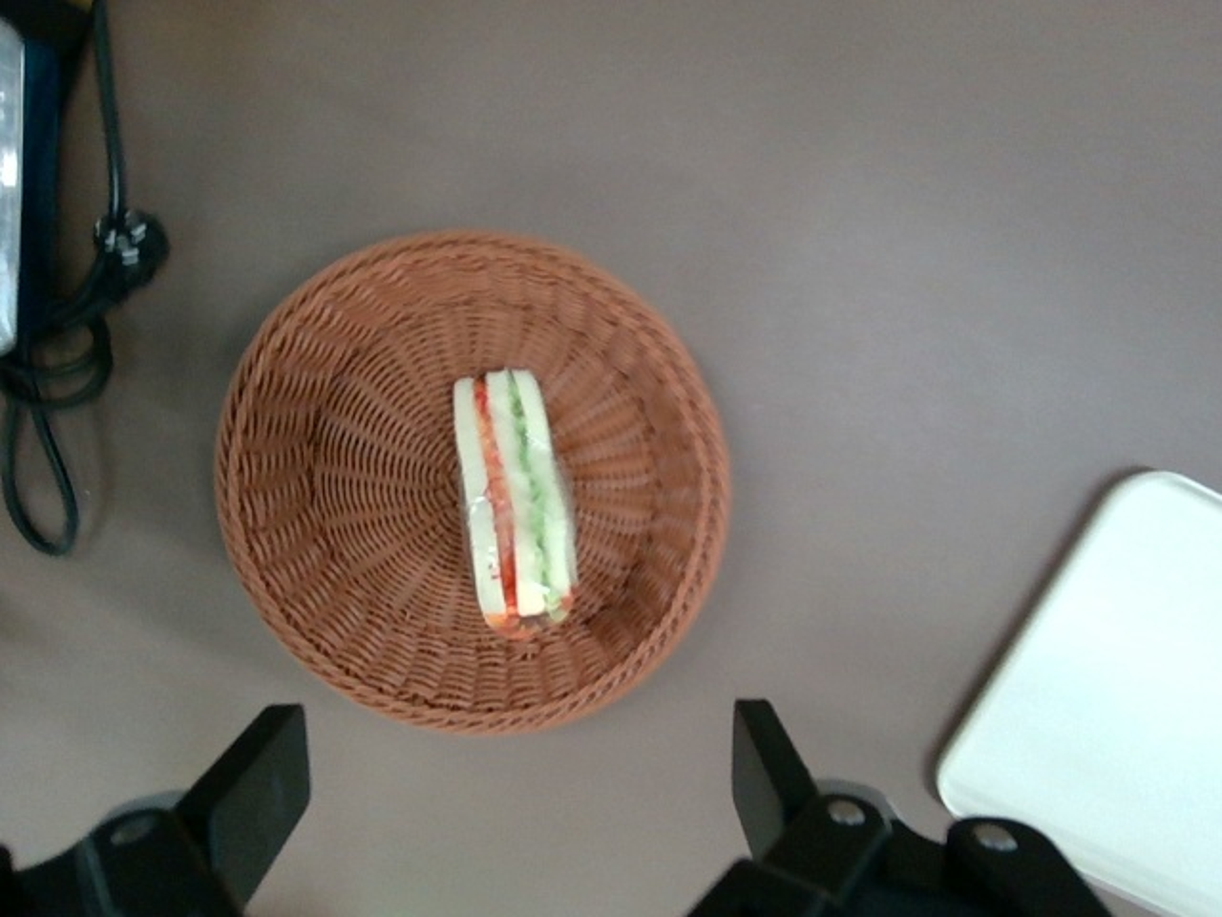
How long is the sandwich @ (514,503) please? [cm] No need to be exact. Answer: I'd put the sandwich @ (514,503) at 15cm.
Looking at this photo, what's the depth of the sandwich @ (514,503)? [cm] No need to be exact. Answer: Somewhere near 40cm.
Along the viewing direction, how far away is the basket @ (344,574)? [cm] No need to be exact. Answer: The camera is 47cm from the basket @ (344,574).
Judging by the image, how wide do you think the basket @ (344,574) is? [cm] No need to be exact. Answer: 29cm or so.
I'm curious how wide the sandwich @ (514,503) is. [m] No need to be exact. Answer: Probably around 0.06m.
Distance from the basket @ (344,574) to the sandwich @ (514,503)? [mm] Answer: Roughly 151mm.
